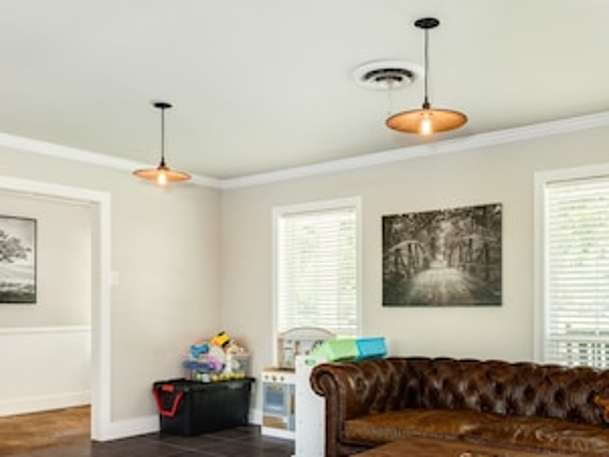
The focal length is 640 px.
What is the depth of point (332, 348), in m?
5.141
